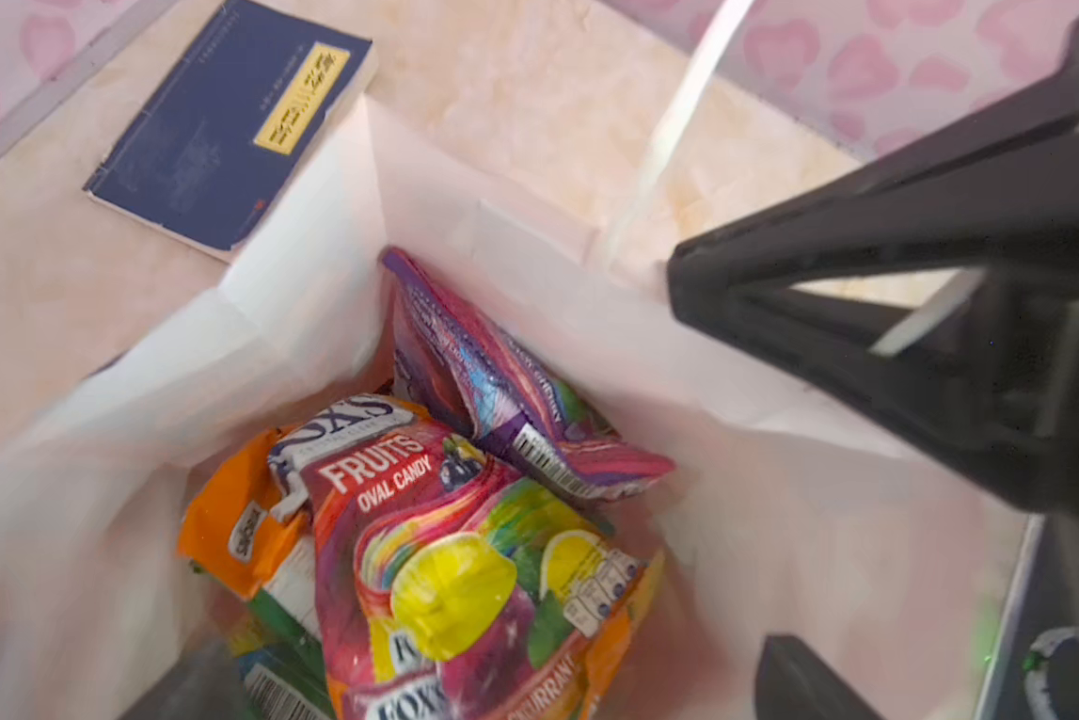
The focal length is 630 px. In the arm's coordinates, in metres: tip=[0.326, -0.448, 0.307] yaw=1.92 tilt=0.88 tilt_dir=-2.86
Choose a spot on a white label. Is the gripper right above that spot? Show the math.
White label: at (407, 713)
Spot straight below the gripper: (459, 640)
Offset right in the picture ~ -0.014 m
Offset up in the picture ~ -0.015 m
Picture right, in the arm's axes = (cos(yaw), sin(yaw)) = (cos(1.92), sin(1.92)) = (-0.342, 0.940)
Picture up, in the arm's axes = (-sin(yaw), cos(yaw)) = (-0.940, -0.342)
Move = offset right * picture right + offset up * picture up = -0.014 * (-0.342, 0.940) + (-0.015) * (-0.940, -0.342) = (0.019, -0.008) m
Goal = tip + move = (0.326, -0.448) + (0.019, -0.008) = (0.345, -0.456) m
Length of the move = sqrt(0.019**2 + (-0.008)**2) = 0.021 m
Lined up (within 0.02 m)? 0.021 >= 0.02, so no
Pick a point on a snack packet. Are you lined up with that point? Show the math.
Snack packet: at (464, 368)
Spot straight below the gripper: (459, 640)
Offset right in the picture ~ 0.001 m
Offset up in the picture ~ 0.083 m
Picture right, in the arm's axes = (cos(yaw), sin(yaw)) = (cos(1.92), sin(1.92)) = (-0.342, 0.940)
Picture up, in the arm's axes = (-sin(yaw), cos(yaw)) = (-0.940, -0.342)
Move = offset right * picture right + offset up * picture up = 0.001 * (-0.342, 0.940) + 0.083 * (-0.940, -0.342) = (-0.078, -0.027) m
Goal = tip + move = (0.326, -0.448) + (-0.078, -0.027) = (0.248, -0.475) m
Length of the move = sqrt((-0.078)**2 + (-0.027)**2) = 0.083 m
Lined up (within 0.02 m)? 0.083 >= 0.02, so no
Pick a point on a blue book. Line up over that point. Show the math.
Blue book: at (200, 164)
Spot straight below the gripper: (459, 640)
Offset right in the picture ~ -0.175 m
Offset up in the picture ~ 0.271 m
Picture right, in the arm's axes = (cos(yaw), sin(yaw)) = (cos(1.92), sin(1.92)) = (-0.342, 0.940)
Picture up, in the arm's axes = (-sin(yaw), cos(yaw)) = (-0.940, -0.342)
Move = offset right * picture right + offset up * picture up = -0.175 * (-0.342, 0.940) + 0.271 * (-0.940, -0.342) = (-0.195, -0.257) m
Goal = tip + move = (0.326, -0.448) + (-0.195, -0.257) = (0.131, -0.705) m
Length of the move = sqrt((-0.195)**2 + (-0.257)**2) = 0.323 m
Lined up already (within 0.02 m)? 0.323 >= 0.02, so no
